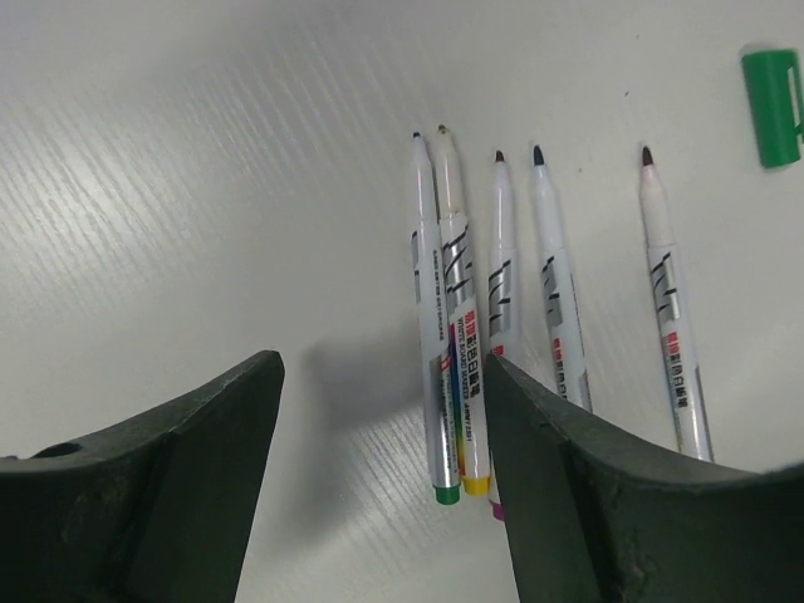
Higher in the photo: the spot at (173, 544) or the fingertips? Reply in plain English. In the photo, the fingertips appear higher than the spot at (173, 544).
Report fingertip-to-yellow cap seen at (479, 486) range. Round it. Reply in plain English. It's 0.06 m.
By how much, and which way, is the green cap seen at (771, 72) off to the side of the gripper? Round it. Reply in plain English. Roughly 0.13 m to the right.
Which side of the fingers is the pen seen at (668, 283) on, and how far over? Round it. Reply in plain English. 0.10 m to the right, approximately.
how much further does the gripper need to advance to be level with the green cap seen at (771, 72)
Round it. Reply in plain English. Around 0.09 m to go.
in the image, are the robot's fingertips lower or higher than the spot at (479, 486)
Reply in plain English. In the image, the robot's fingertips appear higher than the spot at (479, 486).
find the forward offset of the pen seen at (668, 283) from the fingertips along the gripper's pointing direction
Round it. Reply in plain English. About 0.04 m, forward only.
